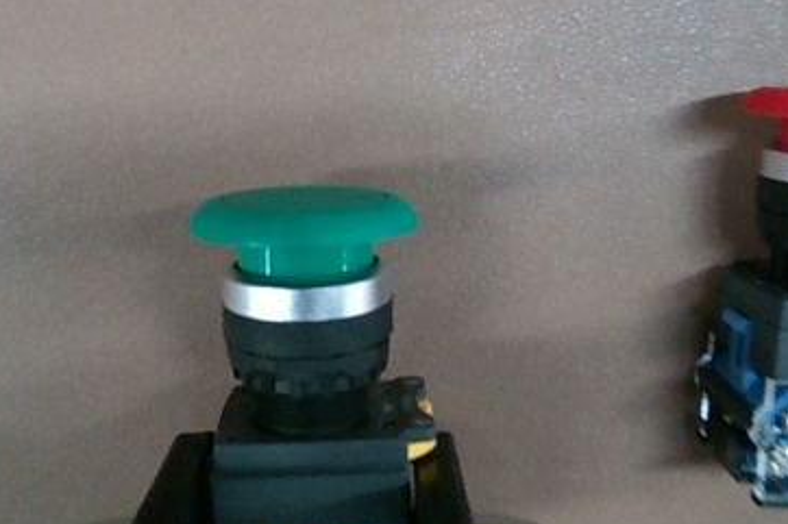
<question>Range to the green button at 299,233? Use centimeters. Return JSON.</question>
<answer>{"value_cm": 13.6}</answer>
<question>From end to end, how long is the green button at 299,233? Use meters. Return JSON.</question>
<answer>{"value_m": 0.035}</answer>
